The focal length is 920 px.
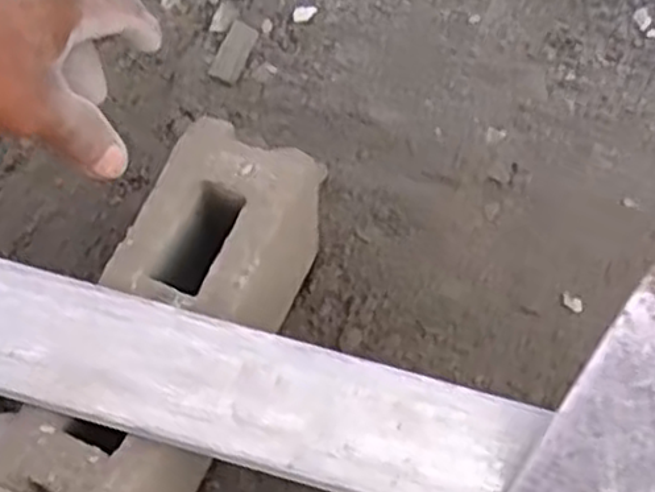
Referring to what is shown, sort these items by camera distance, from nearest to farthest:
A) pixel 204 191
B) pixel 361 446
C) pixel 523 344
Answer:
pixel 361 446
pixel 204 191
pixel 523 344

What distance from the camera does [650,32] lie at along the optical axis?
2.895ft

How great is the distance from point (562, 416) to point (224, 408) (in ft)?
0.630

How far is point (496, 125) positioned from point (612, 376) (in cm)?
39.6

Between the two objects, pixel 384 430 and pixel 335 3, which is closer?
pixel 384 430

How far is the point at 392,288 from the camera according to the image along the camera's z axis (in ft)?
2.626

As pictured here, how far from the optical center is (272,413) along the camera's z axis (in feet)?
1.764

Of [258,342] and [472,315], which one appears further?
[472,315]

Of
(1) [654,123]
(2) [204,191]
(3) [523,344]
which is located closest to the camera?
(2) [204,191]

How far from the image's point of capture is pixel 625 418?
1.607ft

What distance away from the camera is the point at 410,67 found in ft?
2.773

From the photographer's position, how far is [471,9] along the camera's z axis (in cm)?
85.2

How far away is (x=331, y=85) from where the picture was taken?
851 mm

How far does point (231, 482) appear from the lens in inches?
28.77

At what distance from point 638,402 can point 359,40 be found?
1.575 ft

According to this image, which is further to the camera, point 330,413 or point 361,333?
point 361,333

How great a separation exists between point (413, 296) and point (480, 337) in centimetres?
6.7

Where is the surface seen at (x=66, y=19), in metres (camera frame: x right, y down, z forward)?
(-0.104, -0.090, 0.364)

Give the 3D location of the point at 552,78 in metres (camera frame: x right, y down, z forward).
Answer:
(0.210, -0.156, 0.872)

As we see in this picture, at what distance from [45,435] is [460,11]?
53.0 cm

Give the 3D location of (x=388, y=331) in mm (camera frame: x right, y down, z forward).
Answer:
(52, 73, 785)

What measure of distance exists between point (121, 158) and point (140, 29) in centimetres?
6.5

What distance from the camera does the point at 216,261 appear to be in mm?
615
